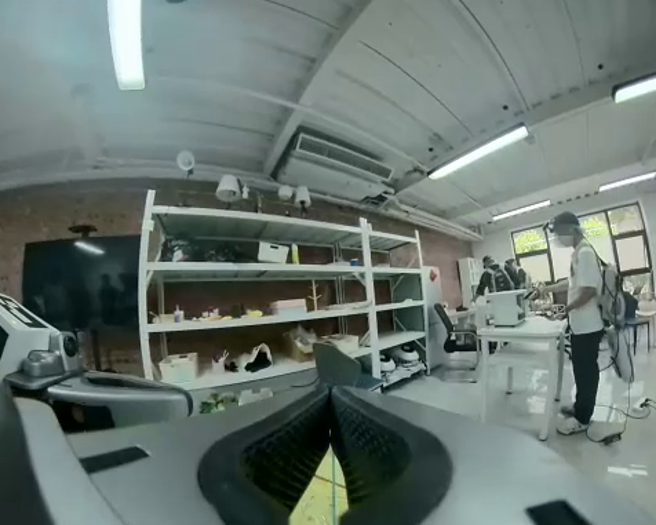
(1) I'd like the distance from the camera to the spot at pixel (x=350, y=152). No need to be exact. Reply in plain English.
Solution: The camera is 227 centimeters from the spot at pixel (x=350, y=152).
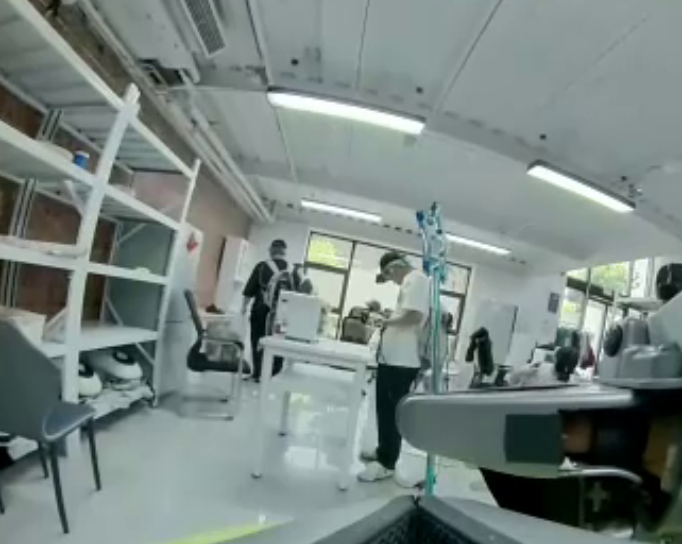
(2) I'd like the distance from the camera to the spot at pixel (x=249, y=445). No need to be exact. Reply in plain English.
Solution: The camera is 221 centimeters from the spot at pixel (x=249, y=445).
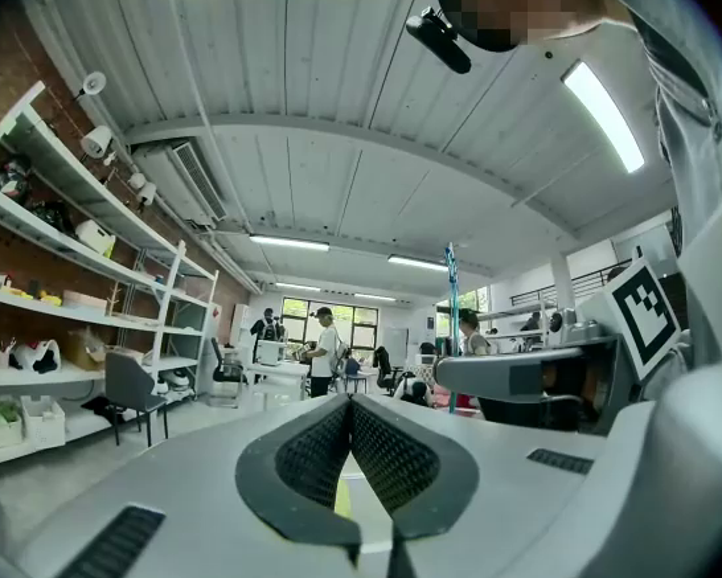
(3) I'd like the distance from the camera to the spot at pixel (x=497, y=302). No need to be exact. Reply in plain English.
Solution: The camera is 941 centimeters from the spot at pixel (x=497, y=302).
